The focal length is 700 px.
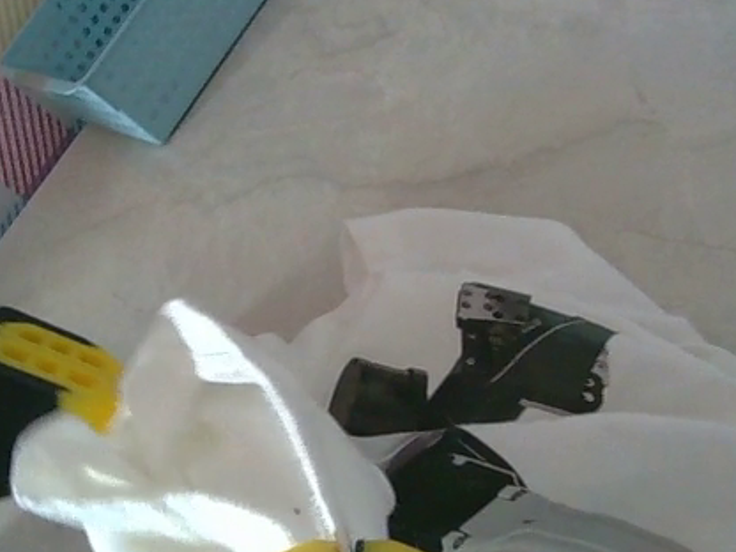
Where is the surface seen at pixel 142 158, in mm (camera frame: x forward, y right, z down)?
(573, -186, -97)

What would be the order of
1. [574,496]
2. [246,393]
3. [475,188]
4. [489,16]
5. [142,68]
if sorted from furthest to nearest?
[142,68]
[489,16]
[475,188]
[574,496]
[246,393]

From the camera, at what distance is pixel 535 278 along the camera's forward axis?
300 mm

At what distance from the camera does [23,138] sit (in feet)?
2.274

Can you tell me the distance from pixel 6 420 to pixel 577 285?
0.222 m

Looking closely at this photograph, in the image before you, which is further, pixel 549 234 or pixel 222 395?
pixel 549 234

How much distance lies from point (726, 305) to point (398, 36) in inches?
11.19

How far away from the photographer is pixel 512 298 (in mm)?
255

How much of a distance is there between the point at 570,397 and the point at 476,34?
27.0 cm

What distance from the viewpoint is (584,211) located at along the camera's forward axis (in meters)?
0.322

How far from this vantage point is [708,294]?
27.3cm

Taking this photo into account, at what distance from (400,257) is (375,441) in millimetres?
120

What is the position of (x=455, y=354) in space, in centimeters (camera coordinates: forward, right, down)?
(25.7, 3.2, 2.9)

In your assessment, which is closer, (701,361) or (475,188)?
(701,361)

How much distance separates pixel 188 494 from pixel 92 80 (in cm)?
43.3

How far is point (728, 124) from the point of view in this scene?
30.5 cm

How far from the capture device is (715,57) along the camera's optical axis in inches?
12.83

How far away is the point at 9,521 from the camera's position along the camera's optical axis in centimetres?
43.3

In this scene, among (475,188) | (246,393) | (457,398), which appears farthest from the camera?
(475,188)

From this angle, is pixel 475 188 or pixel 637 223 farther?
pixel 475 188

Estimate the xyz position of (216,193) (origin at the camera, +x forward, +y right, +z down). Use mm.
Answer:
(489, -106, -57)

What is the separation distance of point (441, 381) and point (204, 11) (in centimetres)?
40.9

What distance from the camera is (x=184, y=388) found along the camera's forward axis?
159 millimetres
